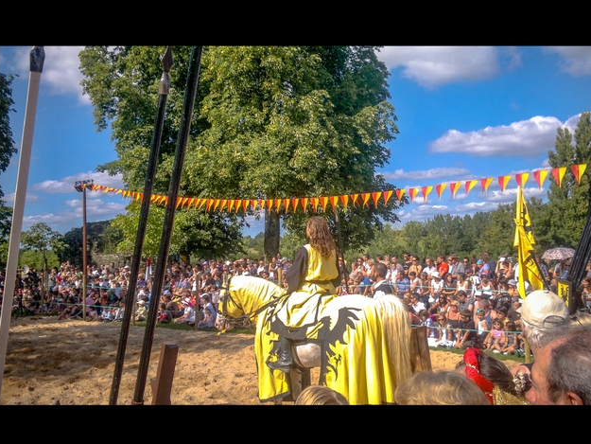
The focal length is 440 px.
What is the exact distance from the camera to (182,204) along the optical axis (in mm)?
11004

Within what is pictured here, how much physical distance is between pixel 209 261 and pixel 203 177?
2590 millimetres

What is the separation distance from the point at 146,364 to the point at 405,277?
21.2 ft

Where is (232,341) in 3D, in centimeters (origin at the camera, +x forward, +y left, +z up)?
(803, 114, -214)

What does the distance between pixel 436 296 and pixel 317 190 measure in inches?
139

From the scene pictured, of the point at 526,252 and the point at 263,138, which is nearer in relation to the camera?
the point at 526,252

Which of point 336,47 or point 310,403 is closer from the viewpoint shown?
point 310,403

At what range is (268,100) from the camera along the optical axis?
9832 mm

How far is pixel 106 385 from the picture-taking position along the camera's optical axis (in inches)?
222

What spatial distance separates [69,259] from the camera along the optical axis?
475 inches

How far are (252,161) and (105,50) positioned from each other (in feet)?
16.4

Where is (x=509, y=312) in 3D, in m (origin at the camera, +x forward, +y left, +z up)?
(6.57, -3.22, -1.37)

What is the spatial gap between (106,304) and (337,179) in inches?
248

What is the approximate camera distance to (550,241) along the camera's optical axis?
1198 centimetres

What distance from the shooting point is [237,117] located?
373 inches

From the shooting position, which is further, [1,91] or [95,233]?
[95,233]

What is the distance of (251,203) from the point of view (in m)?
9.78

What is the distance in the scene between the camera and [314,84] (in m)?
9.77

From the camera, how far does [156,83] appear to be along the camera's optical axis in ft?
33.6

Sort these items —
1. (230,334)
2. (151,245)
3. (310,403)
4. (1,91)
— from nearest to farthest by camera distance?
(310,403)
(1,91)
(230,334)
(151,245)

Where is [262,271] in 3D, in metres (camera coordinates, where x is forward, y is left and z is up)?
(9.02, 0.67, -1.00)

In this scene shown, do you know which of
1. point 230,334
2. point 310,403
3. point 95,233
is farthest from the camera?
point 95,233

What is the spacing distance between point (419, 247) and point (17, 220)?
10368 millimetres
